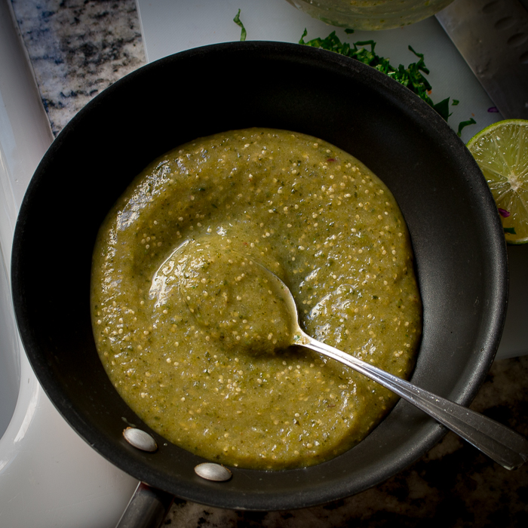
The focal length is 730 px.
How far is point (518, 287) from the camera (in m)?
0.361
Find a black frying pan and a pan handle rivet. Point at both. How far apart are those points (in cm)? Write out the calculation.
Black frying pan: pixel (260, 102), depth ≈ 33.3 cm
Pan handle rivet: pixel (213, 472), depth ≈ 30.3 cm
Gap across the image ≈ 16.1 cm
Depth gap = 33.3 − 30.3 = 3.0 cm
Distance = √(gap across the image² + depth gap²) = √(16.1² + 3.0²) = 16.4 cm
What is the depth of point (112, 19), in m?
0.375
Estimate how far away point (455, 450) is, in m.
0.382
